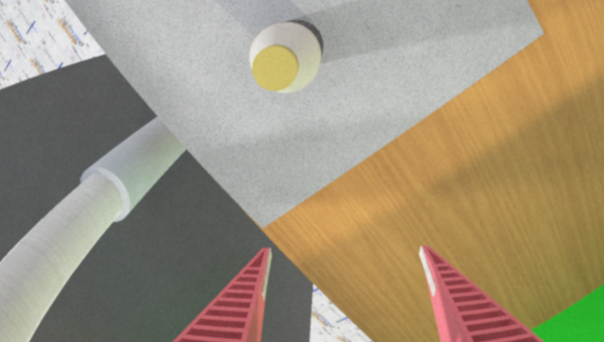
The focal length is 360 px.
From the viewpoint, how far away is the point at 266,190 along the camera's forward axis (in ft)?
1.534

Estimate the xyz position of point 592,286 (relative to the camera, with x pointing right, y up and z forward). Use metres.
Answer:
(0.554, -0.228, 0.516)

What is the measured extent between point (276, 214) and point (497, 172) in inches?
11.89

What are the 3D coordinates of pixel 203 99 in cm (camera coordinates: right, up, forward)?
(-11.9, 8.6, 42.1)

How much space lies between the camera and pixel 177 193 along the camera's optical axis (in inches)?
35.15

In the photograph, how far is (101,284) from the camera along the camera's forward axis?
55.7 cm

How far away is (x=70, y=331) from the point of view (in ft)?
1.484

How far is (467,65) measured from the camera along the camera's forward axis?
37.8 cm

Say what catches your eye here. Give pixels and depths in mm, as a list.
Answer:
- bottle (282, 60): 226 mm

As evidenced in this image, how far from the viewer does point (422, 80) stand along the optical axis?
0.392 meters

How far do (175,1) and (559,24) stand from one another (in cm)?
46.6

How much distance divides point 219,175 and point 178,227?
0.428 m

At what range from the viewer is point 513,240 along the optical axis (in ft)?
1.571

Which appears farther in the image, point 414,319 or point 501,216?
point 414,319

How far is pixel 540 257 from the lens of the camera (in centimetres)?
49.1

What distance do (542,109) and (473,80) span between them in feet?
0.365
